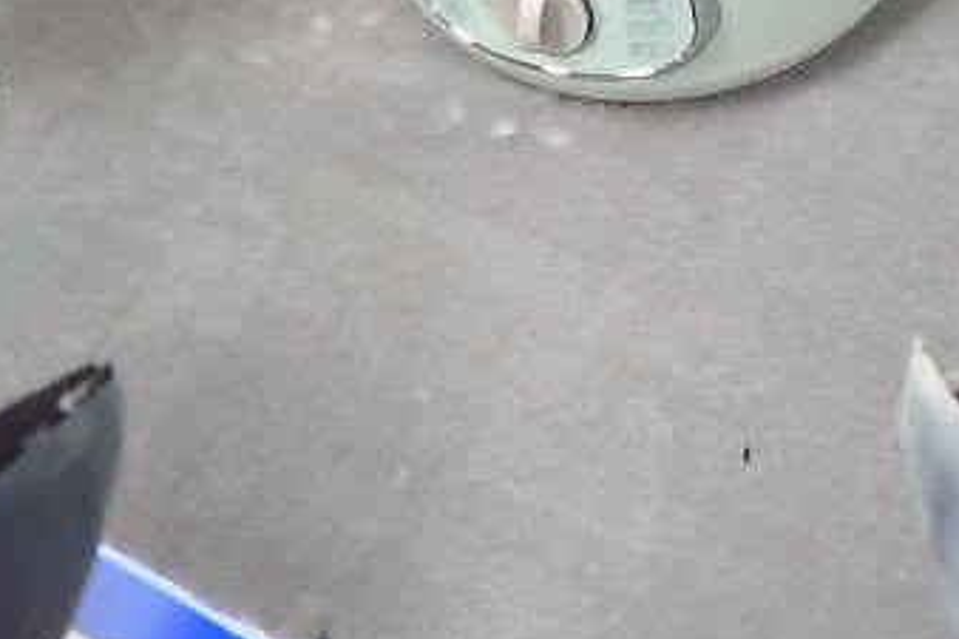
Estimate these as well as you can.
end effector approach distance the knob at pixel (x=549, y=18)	13.4 inches
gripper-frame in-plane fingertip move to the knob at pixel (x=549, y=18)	0.2 inches to the right, 2.1 inches down
